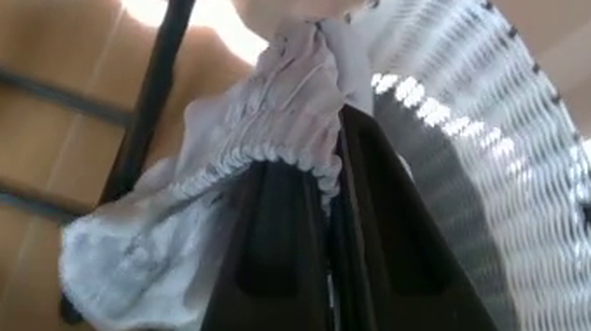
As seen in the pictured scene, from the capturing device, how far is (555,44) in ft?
3.086

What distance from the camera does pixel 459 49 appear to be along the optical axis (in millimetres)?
562

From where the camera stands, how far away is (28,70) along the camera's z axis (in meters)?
0.758

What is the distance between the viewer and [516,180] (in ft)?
1.887

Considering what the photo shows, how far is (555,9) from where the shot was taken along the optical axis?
0.872 meters

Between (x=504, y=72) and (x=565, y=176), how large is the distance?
113 mm

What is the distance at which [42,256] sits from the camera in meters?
0.711

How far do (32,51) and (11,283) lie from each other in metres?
0.315

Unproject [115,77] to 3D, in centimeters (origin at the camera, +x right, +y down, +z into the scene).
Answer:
(-26.1, -12.8, 80.5)

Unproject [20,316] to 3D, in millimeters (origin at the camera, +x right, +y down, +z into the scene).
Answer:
(-339, 186, 685)

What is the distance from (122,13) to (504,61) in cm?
56.0

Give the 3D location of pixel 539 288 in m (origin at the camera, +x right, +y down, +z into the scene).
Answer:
(0.242, 0.122, 0.569)

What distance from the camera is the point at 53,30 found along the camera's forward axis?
78.2 cm

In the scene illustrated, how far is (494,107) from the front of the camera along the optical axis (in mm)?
571

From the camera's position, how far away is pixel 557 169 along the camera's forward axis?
0.531 meters
